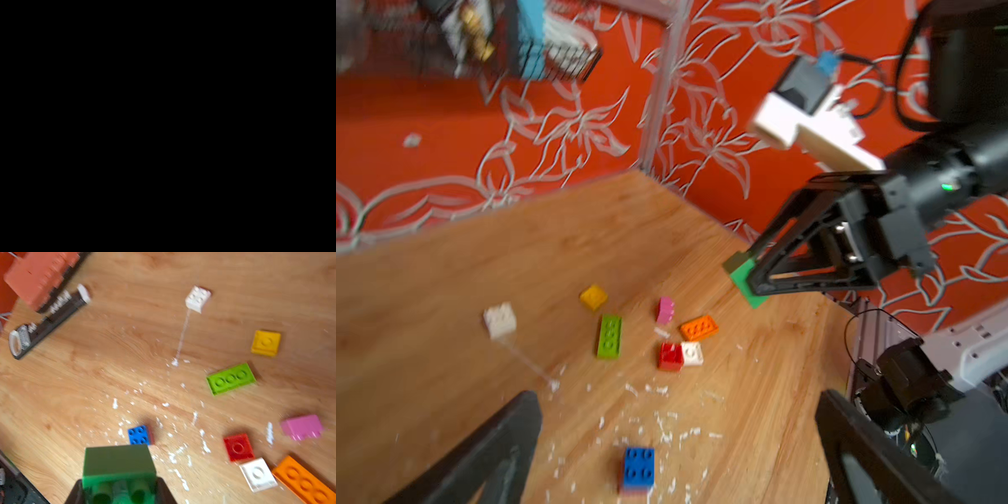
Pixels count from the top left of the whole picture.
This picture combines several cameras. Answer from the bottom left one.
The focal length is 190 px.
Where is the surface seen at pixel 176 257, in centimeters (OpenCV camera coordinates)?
(1.3, -24.9, 44.4)

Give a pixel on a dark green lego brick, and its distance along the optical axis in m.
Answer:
(118, 479), 0.081 m

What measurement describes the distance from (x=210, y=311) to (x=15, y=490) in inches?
21.29

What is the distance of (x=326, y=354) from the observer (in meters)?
0.343

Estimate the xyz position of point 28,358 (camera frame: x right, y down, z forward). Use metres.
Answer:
(-0.384, -0.051, 0.459)

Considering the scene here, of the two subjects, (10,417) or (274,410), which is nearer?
(274,410)

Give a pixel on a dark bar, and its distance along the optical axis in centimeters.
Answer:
(46, 325), 45.3 centimeters

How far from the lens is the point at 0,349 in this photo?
1.616ft

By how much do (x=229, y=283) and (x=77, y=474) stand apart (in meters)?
0.455

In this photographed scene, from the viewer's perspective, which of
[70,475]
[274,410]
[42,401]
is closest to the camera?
[274,410]

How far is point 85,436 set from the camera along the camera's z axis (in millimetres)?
372

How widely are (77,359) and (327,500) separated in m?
0.461

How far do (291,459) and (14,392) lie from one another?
1.930ft

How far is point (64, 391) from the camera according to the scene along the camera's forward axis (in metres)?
0.410

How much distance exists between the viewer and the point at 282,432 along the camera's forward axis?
1.065ft

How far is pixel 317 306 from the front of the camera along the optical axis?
36.3 centimetres

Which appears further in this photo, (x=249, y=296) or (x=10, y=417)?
(x=10, y=417)

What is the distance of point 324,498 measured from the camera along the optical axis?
290 mm

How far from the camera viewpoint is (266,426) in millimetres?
330
